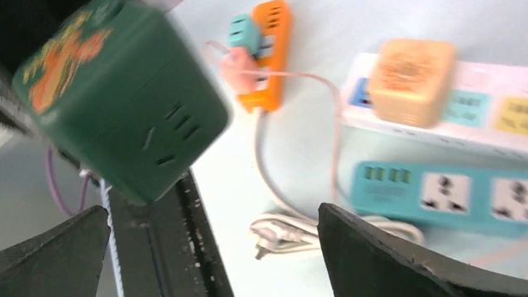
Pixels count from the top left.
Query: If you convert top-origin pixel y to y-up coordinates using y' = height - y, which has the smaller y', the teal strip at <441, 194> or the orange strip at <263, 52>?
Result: the teal strip
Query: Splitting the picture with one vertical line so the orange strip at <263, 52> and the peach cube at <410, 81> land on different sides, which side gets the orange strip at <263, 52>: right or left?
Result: left
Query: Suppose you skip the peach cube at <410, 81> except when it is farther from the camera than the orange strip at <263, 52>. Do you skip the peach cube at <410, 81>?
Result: yes
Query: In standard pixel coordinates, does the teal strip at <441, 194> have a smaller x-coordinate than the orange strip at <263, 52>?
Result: no
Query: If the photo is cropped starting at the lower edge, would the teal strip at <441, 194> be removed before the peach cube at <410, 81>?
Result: yes
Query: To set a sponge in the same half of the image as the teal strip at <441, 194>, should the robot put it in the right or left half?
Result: right
